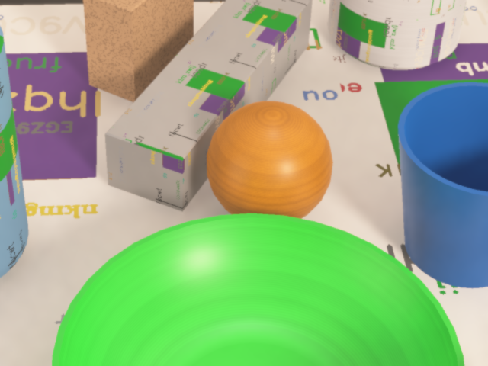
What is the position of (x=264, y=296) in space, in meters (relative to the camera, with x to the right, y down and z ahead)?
(0.010, 0.056, 0.551)

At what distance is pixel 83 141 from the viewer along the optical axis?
0.652 meters

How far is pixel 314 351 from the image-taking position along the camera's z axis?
53.6 cm

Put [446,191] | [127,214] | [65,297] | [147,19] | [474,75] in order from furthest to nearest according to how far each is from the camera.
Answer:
[474,75], [147,19], [127,214], [65,297], [446,191]

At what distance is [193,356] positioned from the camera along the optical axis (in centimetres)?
53.1

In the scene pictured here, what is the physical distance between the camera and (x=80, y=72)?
70.1 centimetres

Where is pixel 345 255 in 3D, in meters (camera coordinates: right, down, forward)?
(0.049, 0.035, 0.544)

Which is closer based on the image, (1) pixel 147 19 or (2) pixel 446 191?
(2) pixel 446 191

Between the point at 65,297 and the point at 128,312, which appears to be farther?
the point at 65,297

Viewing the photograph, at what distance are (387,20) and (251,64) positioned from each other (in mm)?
96

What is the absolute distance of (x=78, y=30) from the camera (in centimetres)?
73.4

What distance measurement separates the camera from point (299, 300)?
0.549m

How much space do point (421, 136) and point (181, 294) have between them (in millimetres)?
150

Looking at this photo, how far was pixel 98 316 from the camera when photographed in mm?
514

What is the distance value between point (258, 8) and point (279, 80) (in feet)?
0.151

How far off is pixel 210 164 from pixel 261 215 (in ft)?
0.150

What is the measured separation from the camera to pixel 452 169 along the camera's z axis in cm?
60.4
